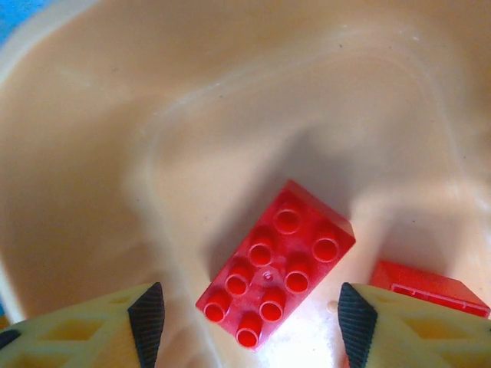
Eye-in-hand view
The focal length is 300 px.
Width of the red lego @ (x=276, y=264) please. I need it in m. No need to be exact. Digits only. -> 0.03
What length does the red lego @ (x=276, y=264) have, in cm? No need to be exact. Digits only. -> 7
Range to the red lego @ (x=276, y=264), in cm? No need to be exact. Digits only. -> 11
